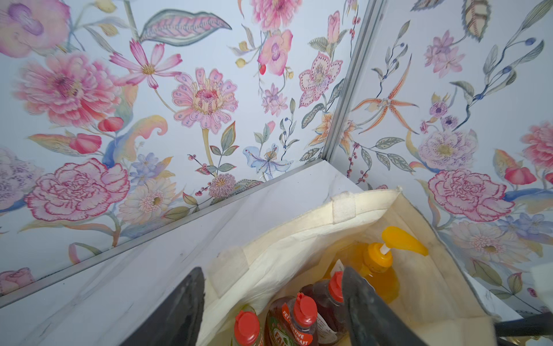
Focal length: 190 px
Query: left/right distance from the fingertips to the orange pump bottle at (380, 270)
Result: Right 15.3 cm.
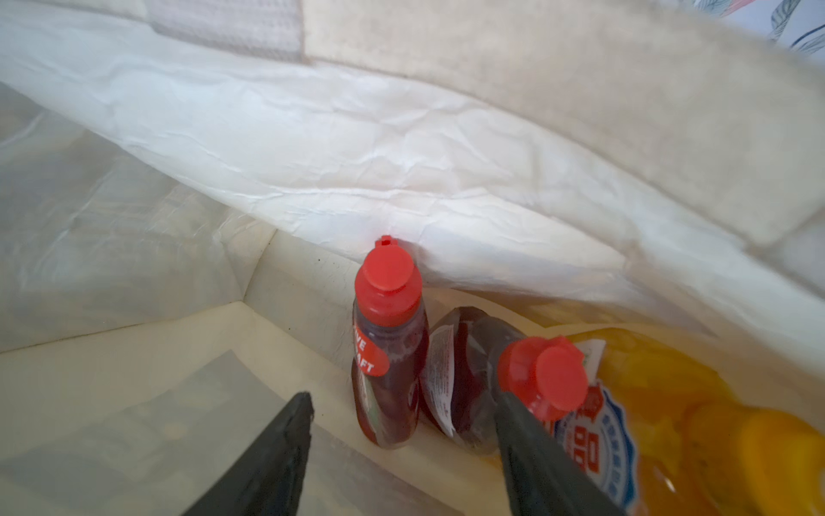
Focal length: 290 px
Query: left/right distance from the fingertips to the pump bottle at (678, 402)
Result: Right 10.6 cm.
